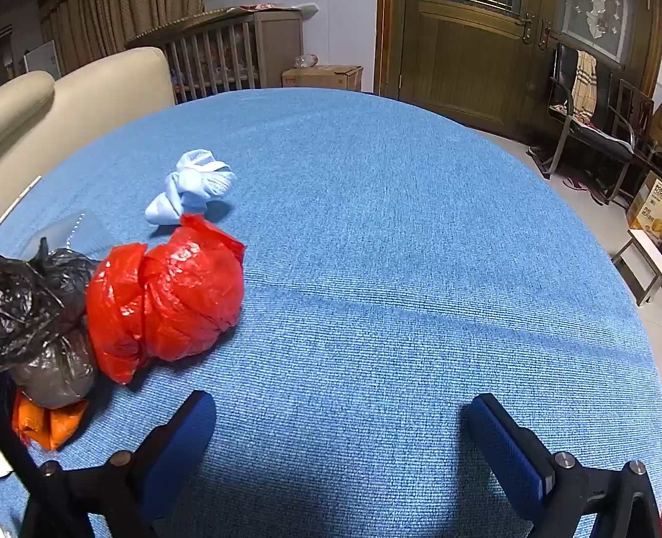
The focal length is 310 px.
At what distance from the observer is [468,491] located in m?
0.081

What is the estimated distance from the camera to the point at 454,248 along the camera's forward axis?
0.169 meters

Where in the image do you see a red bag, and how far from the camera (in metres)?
(166, 298), 0.094 metres

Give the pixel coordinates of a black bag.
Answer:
[13,303]

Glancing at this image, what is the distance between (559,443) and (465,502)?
5.2cm

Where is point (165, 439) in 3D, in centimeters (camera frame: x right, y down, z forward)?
(-4.8, 4.7, 6.8)

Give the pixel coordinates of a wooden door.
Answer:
(473, 41)

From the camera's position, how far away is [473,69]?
1700mm

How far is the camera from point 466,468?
0.088 meters

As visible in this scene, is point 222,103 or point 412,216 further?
point 222,103

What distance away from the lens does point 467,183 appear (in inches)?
8.73

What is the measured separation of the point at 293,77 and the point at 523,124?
1.716 meters

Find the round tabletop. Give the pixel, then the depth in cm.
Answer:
(409, 254), 16.5 cm

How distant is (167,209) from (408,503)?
20.0 cm

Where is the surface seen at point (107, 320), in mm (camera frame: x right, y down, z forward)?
(-79, 16, 85)

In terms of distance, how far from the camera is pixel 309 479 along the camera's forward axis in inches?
3.52

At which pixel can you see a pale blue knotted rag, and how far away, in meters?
(191, 187), 0.169 meters

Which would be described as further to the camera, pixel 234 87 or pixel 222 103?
pixel 234 87

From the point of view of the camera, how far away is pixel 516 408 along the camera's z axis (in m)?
0.102

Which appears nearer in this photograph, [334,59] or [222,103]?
[222,103]

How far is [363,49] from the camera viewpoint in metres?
1.815

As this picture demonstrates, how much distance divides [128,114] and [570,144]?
2.599 metres
